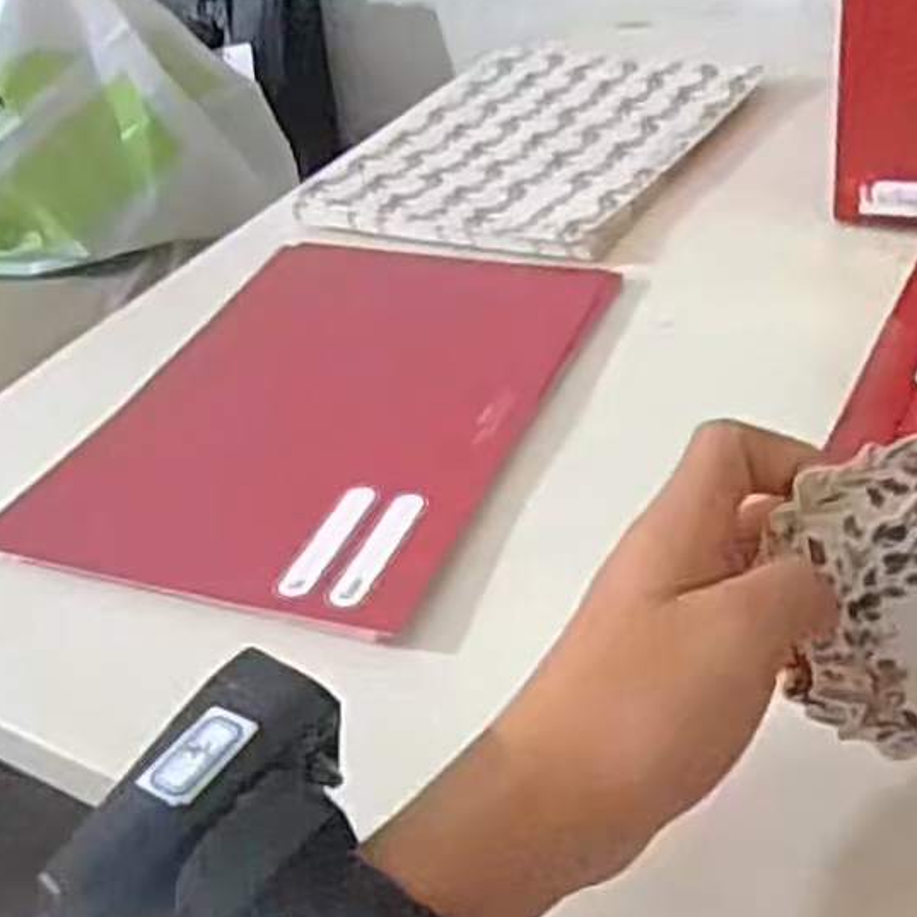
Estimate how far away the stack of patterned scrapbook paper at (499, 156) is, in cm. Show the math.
Endpoints: (295, 218), (759, 70)
Actual size ≈ 27.9 cm
Size in the image = sqrt((759 - 295)^2 + (218 - 70)^2) = 487 px
Focal length ≈ 1220 px
Depth = focal length * actual size / size in the image = 1220 * 27.9 / 487 = 69.9 cm
